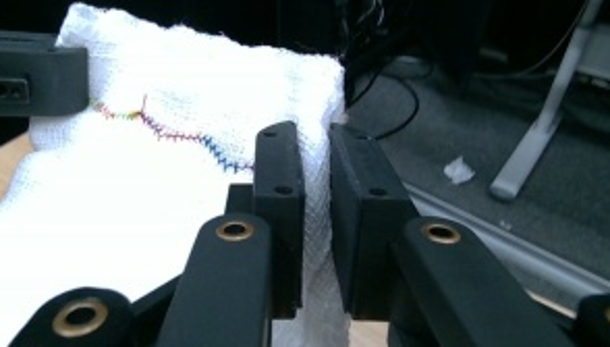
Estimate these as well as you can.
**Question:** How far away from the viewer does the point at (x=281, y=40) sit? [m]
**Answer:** about 1.390 meters

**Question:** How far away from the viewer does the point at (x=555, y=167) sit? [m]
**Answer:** about 1.406 meters

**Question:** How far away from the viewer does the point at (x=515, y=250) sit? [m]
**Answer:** about 1.158 meters

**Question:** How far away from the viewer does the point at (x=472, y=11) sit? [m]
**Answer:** about 1.365 meters

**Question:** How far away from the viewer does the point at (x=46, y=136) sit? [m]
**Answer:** about 0.156 meters

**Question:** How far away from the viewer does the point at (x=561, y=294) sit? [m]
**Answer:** about 1.079 meters

